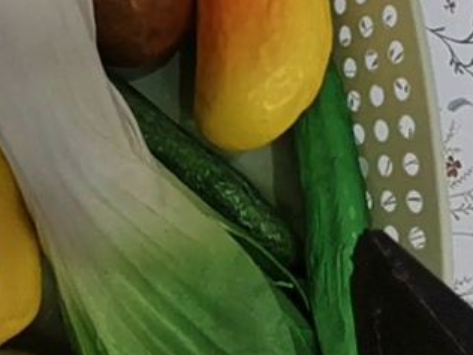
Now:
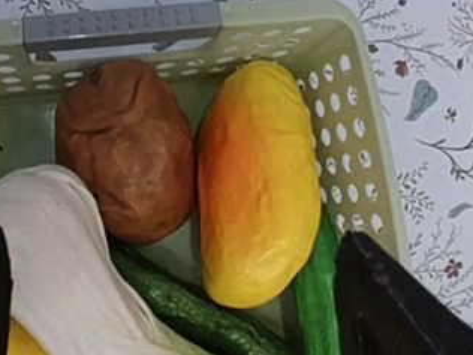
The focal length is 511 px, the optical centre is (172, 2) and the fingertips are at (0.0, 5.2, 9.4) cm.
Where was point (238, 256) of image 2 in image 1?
[244, 71]
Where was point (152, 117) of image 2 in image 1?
out of view
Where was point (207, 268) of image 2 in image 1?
[203, 96]
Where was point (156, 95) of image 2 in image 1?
out of view
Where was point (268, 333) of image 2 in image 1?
[262, 199]
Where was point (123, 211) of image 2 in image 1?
[115, 2]
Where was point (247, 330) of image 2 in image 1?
[241, 185]
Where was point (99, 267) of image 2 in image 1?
[86, 40]
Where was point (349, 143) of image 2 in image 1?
out of view
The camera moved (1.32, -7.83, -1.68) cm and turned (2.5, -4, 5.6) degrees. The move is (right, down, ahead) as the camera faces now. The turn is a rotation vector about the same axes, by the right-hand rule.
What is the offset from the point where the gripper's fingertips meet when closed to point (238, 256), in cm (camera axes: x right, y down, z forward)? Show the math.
Same point in image 1: (244, 71)
Lens distortion: too large to triangulate
Depth by eye ≈ 19.8 cm
Right of the camera ≈ 2.8 cm
Down from the camera ≈ 10.8 cm
From the fingertips = (right, down, depth) - fingertips = (2.8, 10.8, 19.8) - (0.0, 5.2, 9.4) = (2.8, 5.6, 10.4) cm
Would closing now pinch that exact spot? no
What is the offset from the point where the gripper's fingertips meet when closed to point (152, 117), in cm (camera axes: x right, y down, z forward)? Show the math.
Same point in image 1: out of view, so can't triangulate
Depth by eye ≈ 20.6 cm
Right of the camera = (x - centre x) × depth / focal length = (152 - 172) × 20.6 / 511 = -0.8 cm
Down from the camera = (y - centre y) × depth / focal length = (117 - 2) × 20.6 / 511 = 4.6 cm
From the fingertips = (right, down, depth) - fingertips = (-0.8, 4.6, 20.6) - (0.0, 5.2, 9.4) = (-0.8, -0.6, 11.2) cm
Would closing now pinch that exact spot? no
